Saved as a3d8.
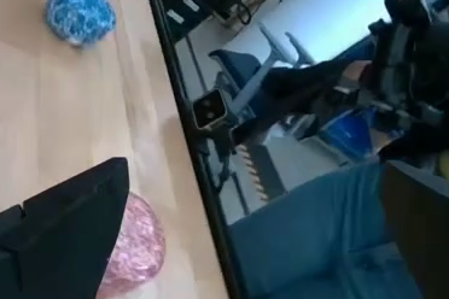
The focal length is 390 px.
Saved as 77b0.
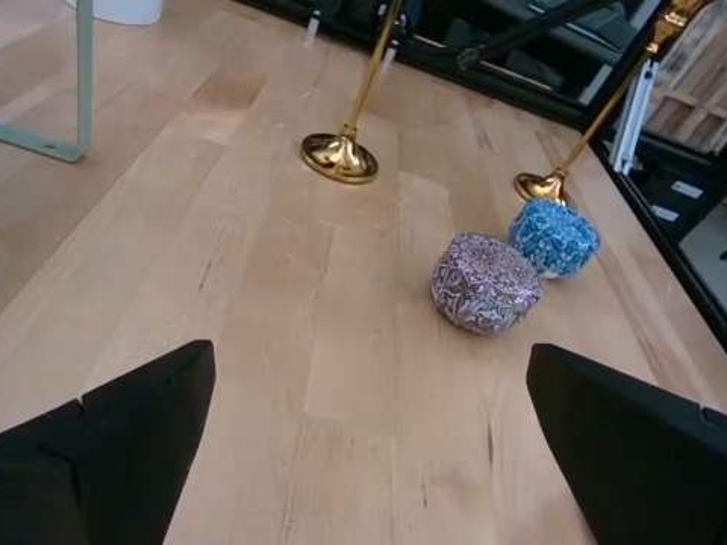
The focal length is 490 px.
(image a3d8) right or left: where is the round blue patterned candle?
Left.

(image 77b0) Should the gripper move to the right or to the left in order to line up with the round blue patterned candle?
Right.

